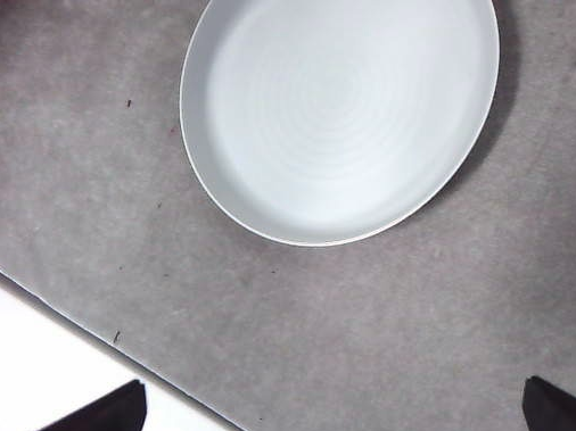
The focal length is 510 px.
Question: How far should the end effector advance along its axis to be level with the plate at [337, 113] in inches?
Answer: 7.9 inches.

Question: camera image wise should i go up or down to be aiming at the plate
Answer: Up.

